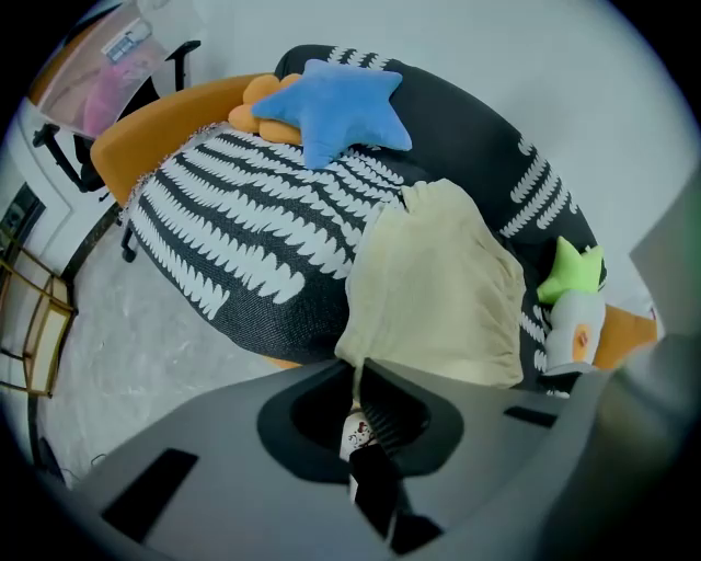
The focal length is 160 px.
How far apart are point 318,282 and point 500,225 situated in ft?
1.892

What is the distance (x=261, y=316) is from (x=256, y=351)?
0.139 feet

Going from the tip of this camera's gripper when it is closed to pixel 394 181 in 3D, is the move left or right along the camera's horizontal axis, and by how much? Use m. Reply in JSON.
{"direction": "right", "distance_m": 0.094}

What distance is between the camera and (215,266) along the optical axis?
17.8 cm

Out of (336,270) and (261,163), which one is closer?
(336,270)

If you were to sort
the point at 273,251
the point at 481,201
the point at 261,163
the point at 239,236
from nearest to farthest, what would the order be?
the point at 273,251 < the point at 239,236 < the point at 261,163 < the point at 481,201

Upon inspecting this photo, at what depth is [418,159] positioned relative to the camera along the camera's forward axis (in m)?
0.388

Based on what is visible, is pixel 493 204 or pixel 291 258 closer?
pixel 291 258

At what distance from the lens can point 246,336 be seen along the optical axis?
14.6 centimetres

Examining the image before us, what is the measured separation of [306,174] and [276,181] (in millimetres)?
58

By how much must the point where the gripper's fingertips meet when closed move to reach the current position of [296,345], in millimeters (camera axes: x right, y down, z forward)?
(-60, 8, 32)

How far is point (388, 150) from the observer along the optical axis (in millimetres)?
388

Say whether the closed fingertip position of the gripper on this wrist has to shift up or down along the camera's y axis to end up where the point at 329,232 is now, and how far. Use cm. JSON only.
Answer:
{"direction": "up", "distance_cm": 11.2}

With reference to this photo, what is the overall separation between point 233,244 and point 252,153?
0.802 ft

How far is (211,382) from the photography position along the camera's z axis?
373 mm

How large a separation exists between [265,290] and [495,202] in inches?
23.65

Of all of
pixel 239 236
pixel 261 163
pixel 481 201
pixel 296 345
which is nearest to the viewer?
pixel 296 345

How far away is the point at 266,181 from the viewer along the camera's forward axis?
235 millimetres

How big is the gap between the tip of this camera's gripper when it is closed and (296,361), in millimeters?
84

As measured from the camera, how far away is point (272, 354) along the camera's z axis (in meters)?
0.146

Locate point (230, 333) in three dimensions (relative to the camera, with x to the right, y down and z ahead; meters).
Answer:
(-0.135, 0.060, 0.153)

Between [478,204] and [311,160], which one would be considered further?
[478,204]

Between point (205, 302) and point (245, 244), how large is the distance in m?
0.094

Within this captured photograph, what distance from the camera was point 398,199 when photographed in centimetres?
30.7

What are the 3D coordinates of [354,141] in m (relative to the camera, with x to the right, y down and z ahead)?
(0.002, -0.304, 0.303)

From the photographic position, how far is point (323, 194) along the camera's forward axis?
249mm

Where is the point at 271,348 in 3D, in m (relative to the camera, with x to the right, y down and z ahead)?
(-0.079, 0.067, 0.143)
